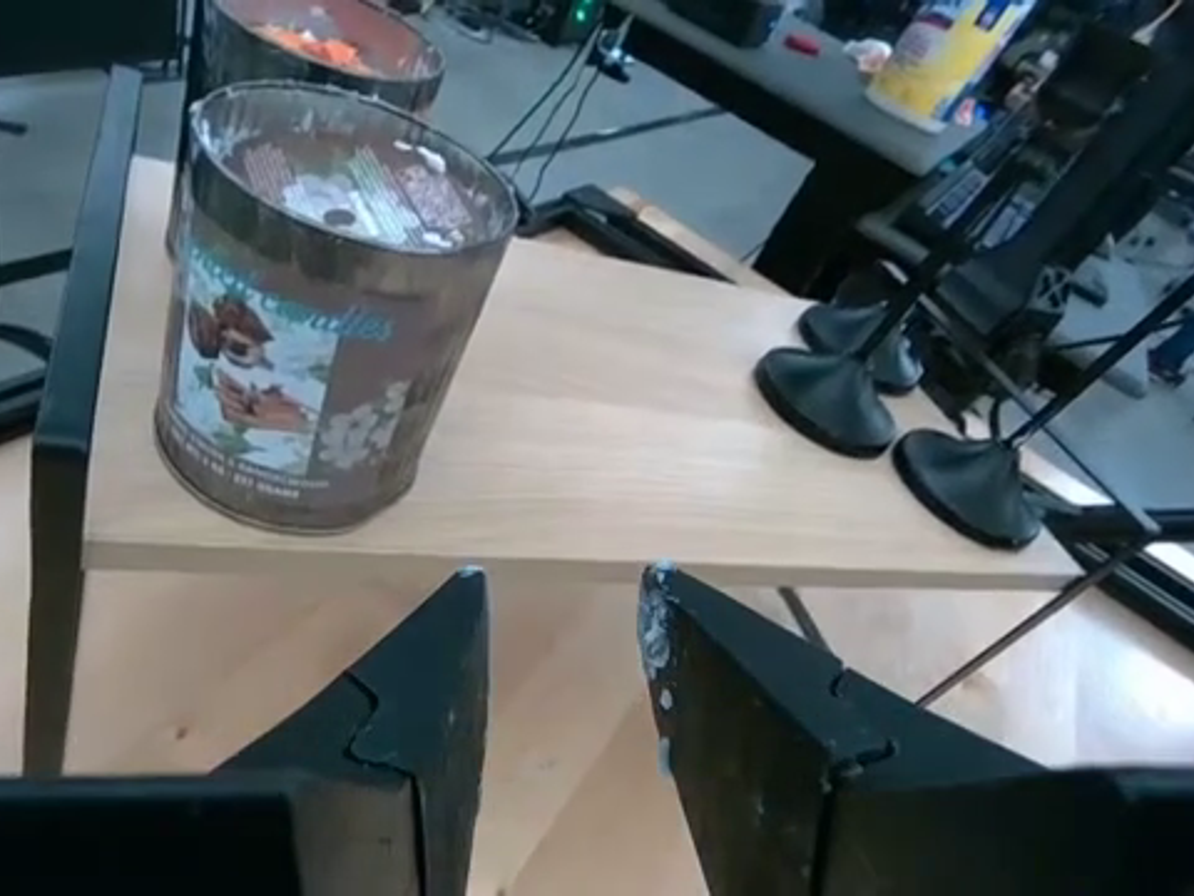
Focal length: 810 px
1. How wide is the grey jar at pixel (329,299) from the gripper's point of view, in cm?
6.9 cm
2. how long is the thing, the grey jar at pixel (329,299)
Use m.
0.115 m
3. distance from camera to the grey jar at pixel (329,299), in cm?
16.5 cm
